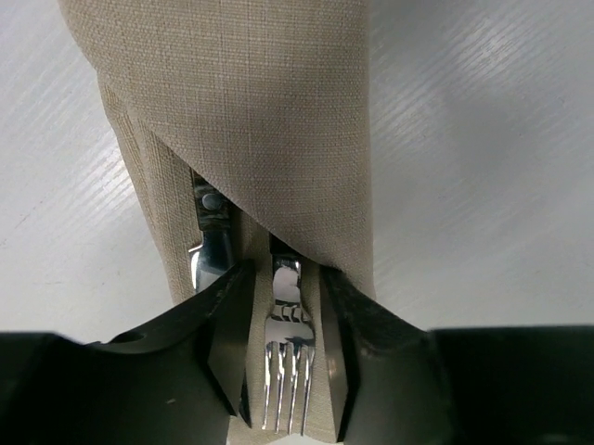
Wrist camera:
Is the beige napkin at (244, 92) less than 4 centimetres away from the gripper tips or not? no
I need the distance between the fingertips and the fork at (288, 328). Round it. 3 centimetres
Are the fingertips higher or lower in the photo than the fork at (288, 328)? higher
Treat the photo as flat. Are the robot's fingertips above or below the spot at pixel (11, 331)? above
